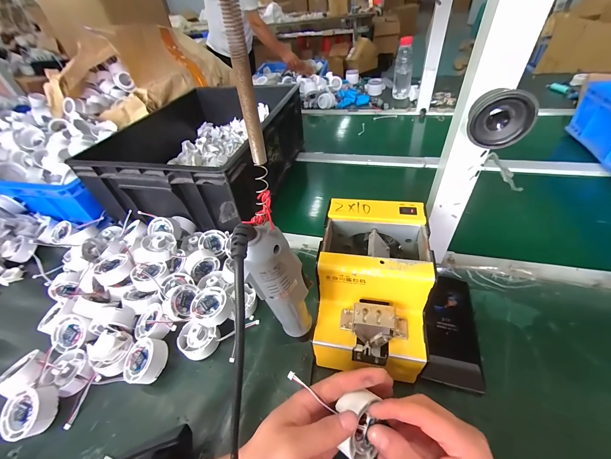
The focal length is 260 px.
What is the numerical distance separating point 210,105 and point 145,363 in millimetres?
773

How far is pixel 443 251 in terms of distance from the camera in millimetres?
414

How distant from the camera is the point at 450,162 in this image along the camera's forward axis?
0.32 metres

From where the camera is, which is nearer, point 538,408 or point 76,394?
point 538,408

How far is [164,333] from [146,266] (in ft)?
0.43

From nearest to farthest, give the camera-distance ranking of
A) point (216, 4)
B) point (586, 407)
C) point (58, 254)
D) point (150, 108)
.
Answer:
1. point (586, 407)
2. point (58, 254)
3. point (150, 108)
4. point (216, 4)

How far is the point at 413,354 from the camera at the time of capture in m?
0.28

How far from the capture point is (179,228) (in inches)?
20.40

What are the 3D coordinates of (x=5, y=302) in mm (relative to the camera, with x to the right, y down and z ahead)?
(-574, 139, 508)

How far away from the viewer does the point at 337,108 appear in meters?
1.05

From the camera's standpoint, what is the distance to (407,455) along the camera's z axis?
21.0 centimetres

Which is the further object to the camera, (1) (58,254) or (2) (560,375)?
(1) (58,254)

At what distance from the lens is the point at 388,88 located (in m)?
1.12

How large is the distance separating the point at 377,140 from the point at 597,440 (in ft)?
3.56

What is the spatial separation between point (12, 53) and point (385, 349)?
84.54 inches

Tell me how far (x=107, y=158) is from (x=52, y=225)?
0.20 metres

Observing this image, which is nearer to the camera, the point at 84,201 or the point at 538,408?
the point at 538,408

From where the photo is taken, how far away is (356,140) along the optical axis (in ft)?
3.91

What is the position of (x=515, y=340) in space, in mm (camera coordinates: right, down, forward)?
(282, 149, 353)

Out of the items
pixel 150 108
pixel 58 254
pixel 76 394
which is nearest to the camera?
pixel 76 394

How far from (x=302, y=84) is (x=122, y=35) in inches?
23.89

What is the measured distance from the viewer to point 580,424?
11.27 inches

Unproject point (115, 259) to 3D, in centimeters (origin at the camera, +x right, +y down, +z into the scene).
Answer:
(-33.6, 5.2, 46.8)
